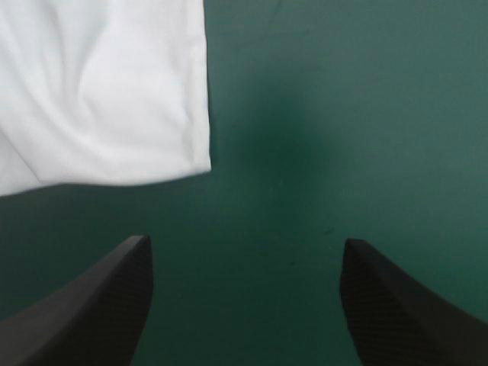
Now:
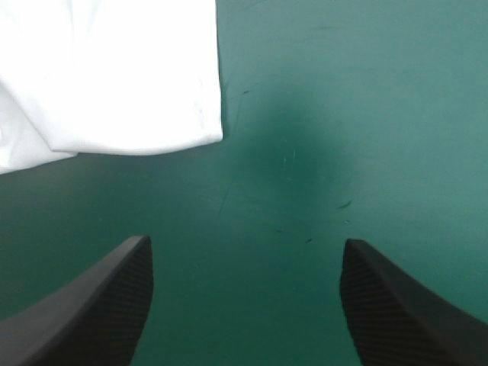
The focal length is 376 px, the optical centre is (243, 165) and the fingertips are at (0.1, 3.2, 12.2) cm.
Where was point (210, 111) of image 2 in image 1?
[199, 143]
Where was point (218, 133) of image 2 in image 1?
[206, 164]
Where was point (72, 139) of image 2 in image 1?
[59, 170]
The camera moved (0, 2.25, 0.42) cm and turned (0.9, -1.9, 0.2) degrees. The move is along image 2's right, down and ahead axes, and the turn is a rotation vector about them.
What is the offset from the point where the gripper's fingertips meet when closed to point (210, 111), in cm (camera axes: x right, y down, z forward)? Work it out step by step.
Match in image 1: (199, 143)
Lens distortion: small
Corrected for the turn = (199, 143) rotated by (-0.9, 1.9, -0.2) degrees = (212, 149)
Parallax in y = 149 - 111 = 38 px
Pixels from centre = 149 - 165 = -16 px
Depth = (focal length * move down - pixels from centre * move ahead) / parallax = (376 * 2.25 - (-16) * 0.42) / 38 = (846 - (-6.72)) / 38 = 852.72 / 38 = 22.4 cm
Right of the camera = (x - centre x) * depth / focal length = (210 - 243) * 22.4 / 376 = -2.0 cm
Down from the camera = (y - centre y) * depth / focal length = (111 - 165) * 22.4 / 376 = -3.2 cm
From the fingertips = (right, down, depth) - fingertips = (-2.0, -3.2, 22.4) - (0.1, 3.2, 12.2) = (-2.1, -6.4, 10.2) cm
Between the fingers? no
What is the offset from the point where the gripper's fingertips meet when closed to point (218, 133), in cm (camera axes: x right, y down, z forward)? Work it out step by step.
Match in image 1: (206, 164)
Lens distortion: small
Corrected for the turn = (206, 164) rotated by (-0.9, 1.9, -0.2) degrees = (219, 170)
Parallax in y = 170 - 133 = 37 px
Pixels from centre = 170 - 165 = 5 px
Depth = (focal length * move down - pixels from centre * move ahead) / parallax = (376 * 2.25 - 5 * 0.42) / 37 = (846 - 2.1) / 37 = 843.9 / 37 = 22.8 cm
Right of the camera = (x - centre x) * depth / focal length = (218 - 243) * 22.8 / 376 = -1.5 cm
Down from the camera = (y - centre y) * depth / focal length = (133 - 165) * 22.8 / 376 = -1.9 cm
From the fingertips = (right, down, depth) - fingertips = (-1.5, -1.9, 22.8) - (0.1, 3.2, 12.2) = (-1.6, -5.1, 10.6) cm
Between the fingers? no
